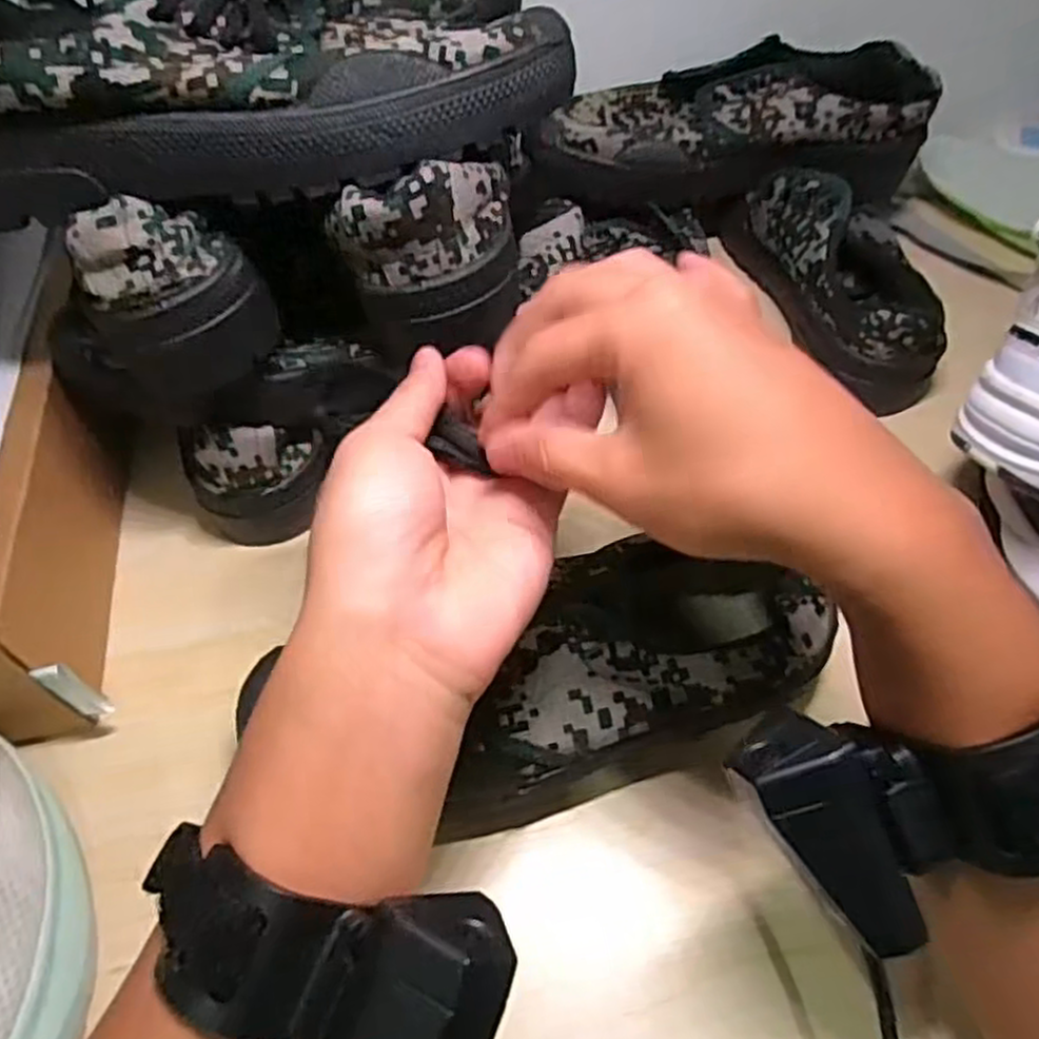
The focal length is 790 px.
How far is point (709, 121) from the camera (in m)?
0.48
